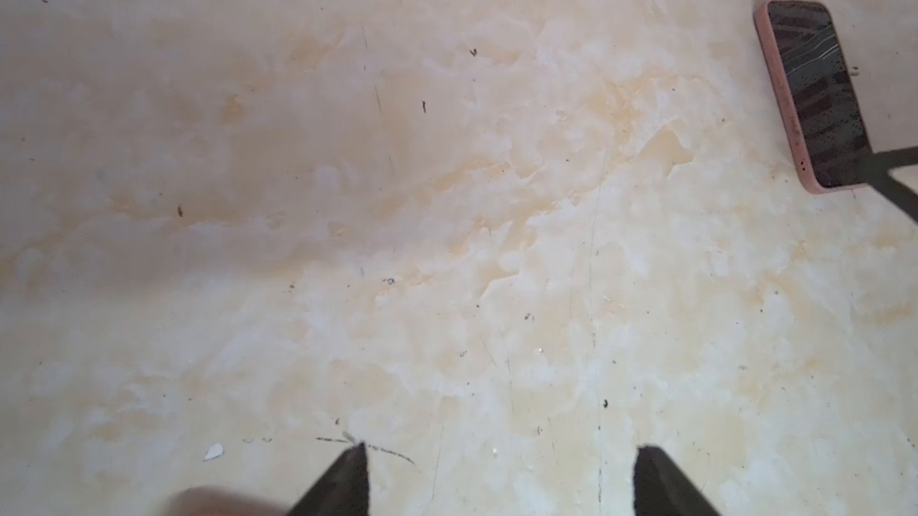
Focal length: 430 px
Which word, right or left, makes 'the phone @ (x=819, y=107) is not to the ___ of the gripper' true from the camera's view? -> left
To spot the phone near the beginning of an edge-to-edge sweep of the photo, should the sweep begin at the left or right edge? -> right
